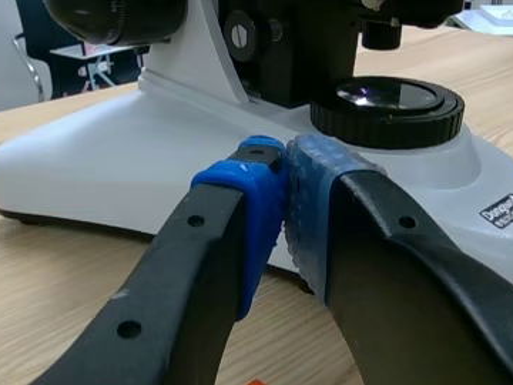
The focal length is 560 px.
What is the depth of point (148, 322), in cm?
7.1
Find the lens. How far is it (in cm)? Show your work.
Location: (388, 101)
Edges: (311, 104), (461, 121)
Size in the image = sqrt((461 - 311)^2 + (121 - 104)^2) = 151 px
True size: about 6.1 cm
Distance = focal length * true size / size in the image = 560 * 6.1 / 151 = 22.6 cm
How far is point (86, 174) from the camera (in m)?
0.278
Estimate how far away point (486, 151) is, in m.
0.243
